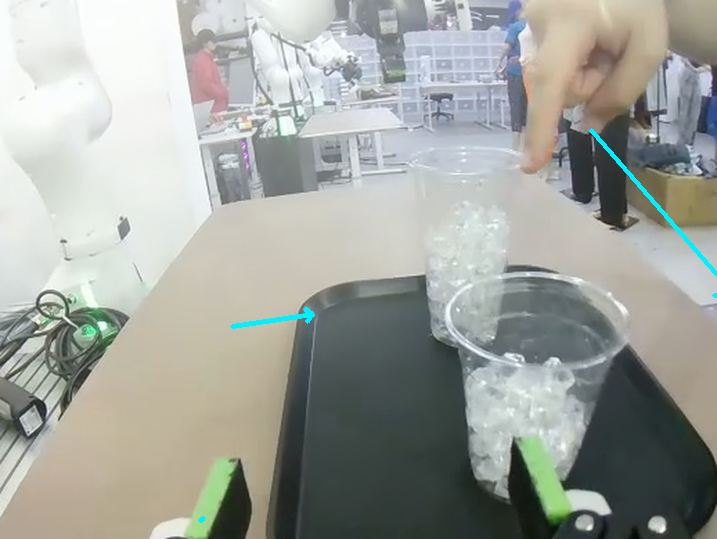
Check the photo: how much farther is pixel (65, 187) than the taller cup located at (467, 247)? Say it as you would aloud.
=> Twenty-nine centimetres
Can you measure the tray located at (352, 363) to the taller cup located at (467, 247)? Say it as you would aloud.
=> Twelve centimetres
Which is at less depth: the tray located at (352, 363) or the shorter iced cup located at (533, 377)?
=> The shorter iced cup
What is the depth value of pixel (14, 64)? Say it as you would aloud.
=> One hundred fifty-two centimetres
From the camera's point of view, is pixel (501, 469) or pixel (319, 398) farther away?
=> Pixel (319, 398)
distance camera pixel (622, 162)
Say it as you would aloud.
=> Three hundred four centimetres
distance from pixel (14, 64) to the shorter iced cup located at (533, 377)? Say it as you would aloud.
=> Two hundred ten centimetres
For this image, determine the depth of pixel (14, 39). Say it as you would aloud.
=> Fifty-five centimetres
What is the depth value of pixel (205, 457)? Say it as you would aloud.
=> Thirty centimetres
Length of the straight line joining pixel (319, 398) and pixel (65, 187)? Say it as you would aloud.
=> Fifty-three centimetres
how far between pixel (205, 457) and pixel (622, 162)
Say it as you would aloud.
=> Three hundred forty-three centimetres
